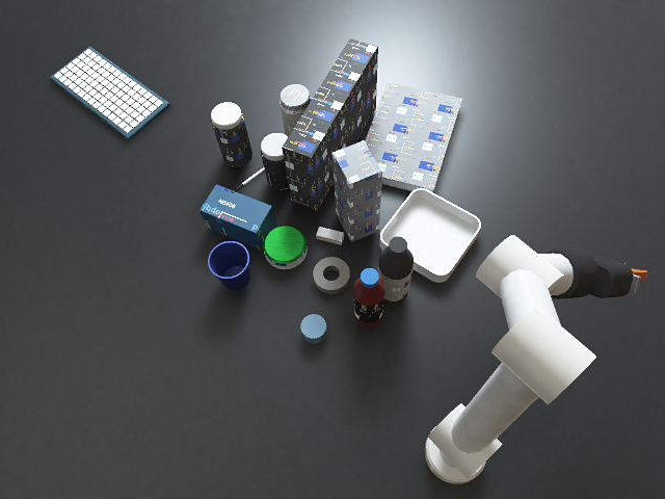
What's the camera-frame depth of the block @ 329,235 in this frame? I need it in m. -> About 1.22 metres.
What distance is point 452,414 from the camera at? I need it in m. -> About 0.91 metres.
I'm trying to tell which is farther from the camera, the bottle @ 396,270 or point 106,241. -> Point 106,241.
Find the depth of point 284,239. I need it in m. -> About 1.20 metres.
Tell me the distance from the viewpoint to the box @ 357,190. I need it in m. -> About 1.07 metres.
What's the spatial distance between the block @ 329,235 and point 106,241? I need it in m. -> About 0.47 metres.
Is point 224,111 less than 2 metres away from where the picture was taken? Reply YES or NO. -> YES.
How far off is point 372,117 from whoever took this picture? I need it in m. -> About 1.37 metres.
